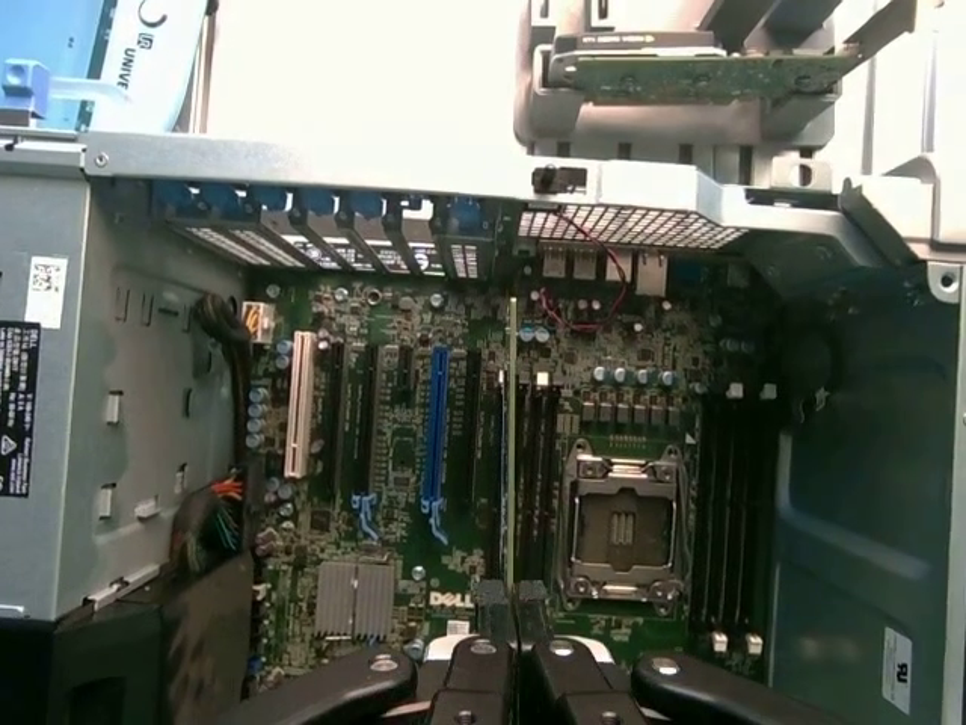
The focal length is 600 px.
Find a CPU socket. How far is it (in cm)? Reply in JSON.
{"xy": [622, 529], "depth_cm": 35.7}
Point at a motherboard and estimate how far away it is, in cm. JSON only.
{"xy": [455, 437], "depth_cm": 36.1}
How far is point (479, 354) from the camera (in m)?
0.357
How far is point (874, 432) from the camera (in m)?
0.274
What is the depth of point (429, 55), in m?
0.385
